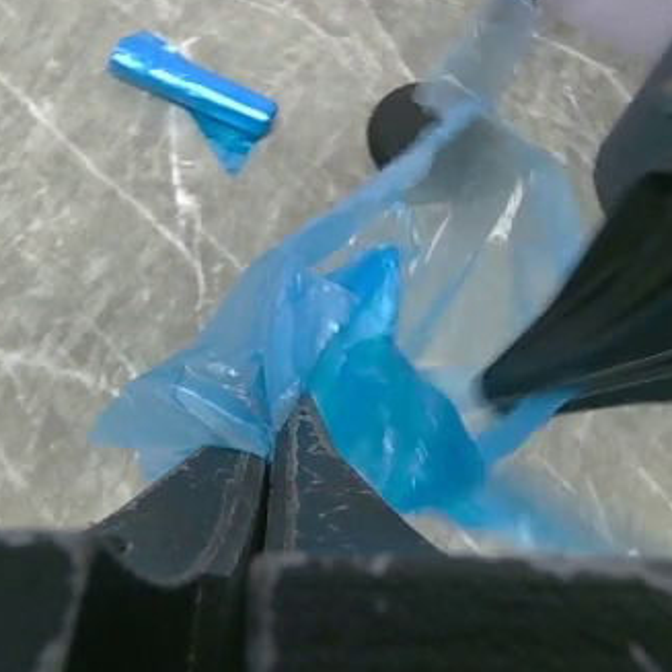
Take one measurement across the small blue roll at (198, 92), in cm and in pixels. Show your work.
Physical span ~ 11.6 cm
Opposite edges: (130, 35), (256, 140)
Span in the image = sqrt((256 - 130)**2 + (140 - 35)**2) = 164 px
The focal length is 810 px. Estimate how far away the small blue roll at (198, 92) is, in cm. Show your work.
Depth = focal length * physical span / span in the image = 810 * 11.6 / 164 = 57.3 cm
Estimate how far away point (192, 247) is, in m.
0.524
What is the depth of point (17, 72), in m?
0.558
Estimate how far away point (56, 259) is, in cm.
49.9
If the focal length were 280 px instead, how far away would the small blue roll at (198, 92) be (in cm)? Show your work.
Depth = focal length * physical span / span in the image = 280 * 11.6 / 164 = 19.8 cm
